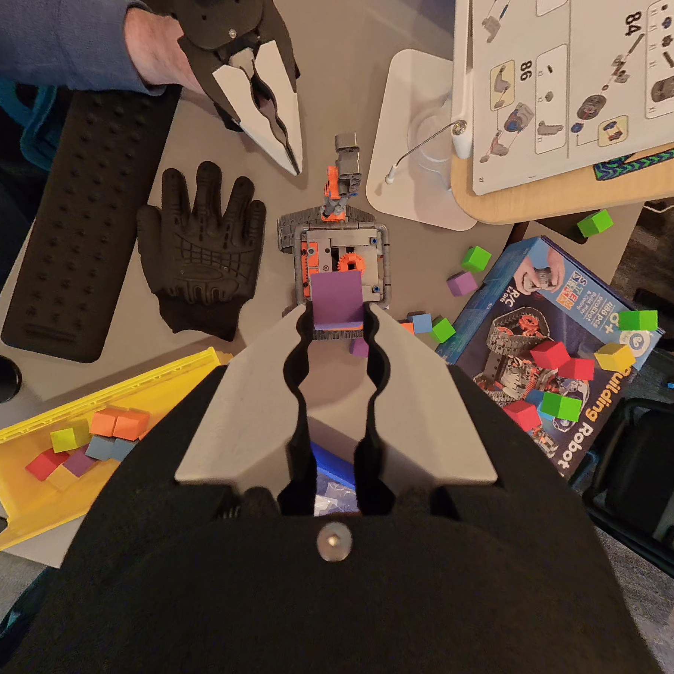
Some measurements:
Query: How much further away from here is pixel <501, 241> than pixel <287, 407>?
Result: 36.0 cm.
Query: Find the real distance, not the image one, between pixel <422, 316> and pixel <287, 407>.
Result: 35.2 cm.
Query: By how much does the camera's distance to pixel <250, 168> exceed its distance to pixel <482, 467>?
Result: 33.4 cm.
